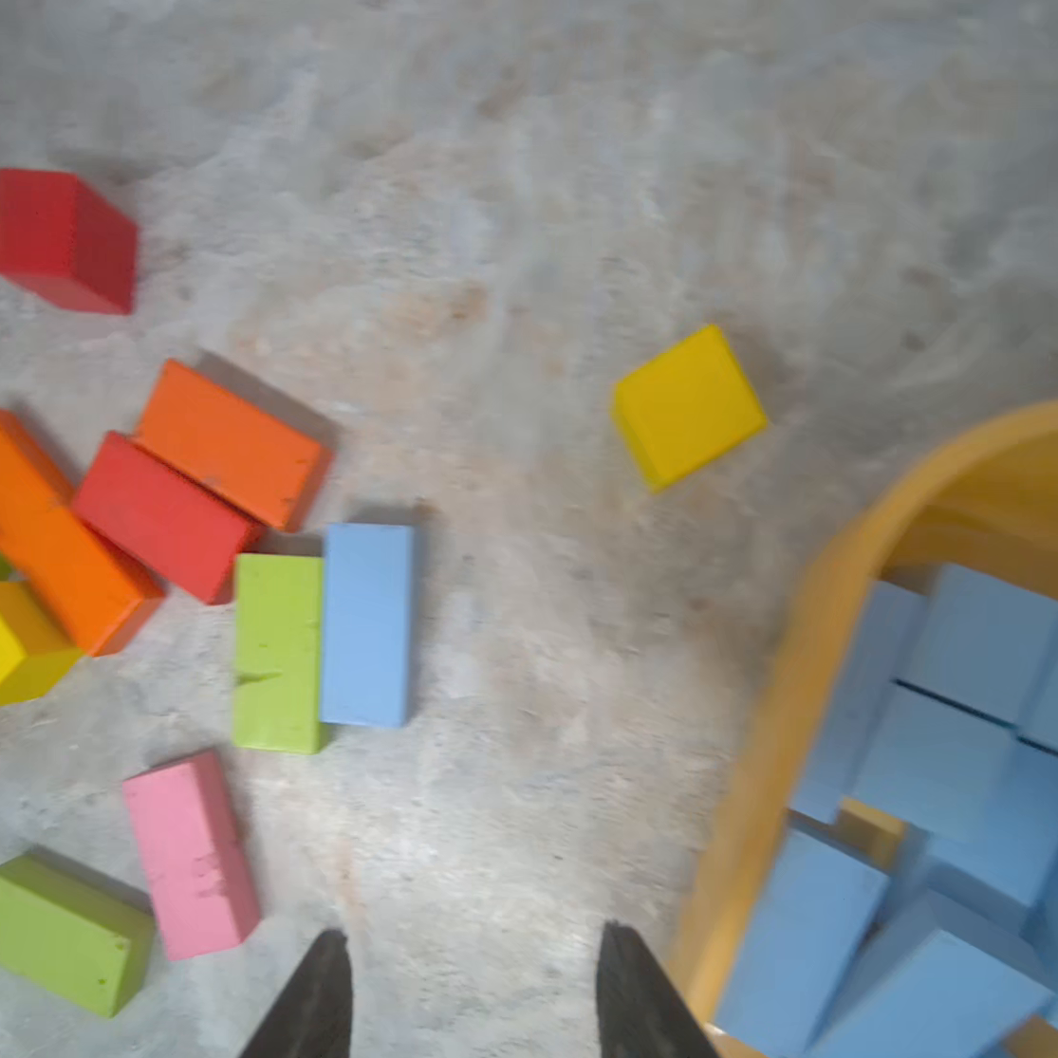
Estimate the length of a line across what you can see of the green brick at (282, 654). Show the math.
Physical size ≈ 2.9 cm
Endpoints: (234, 654), (321, 654)
Size in the image = 321 - 234 = 87 px
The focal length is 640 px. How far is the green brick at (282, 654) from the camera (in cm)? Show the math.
Distance from the camera = focal length * physical size / size in the image = 640 * 2.9 / 87 = 21.3 cm
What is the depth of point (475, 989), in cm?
21.6
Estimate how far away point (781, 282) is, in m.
0.195
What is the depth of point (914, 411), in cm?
19.0
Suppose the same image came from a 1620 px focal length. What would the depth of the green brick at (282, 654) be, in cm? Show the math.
Distance from the camera = focal length * physical size / size in the image = 1620 * 2.9 / 87 = 54.0 cm
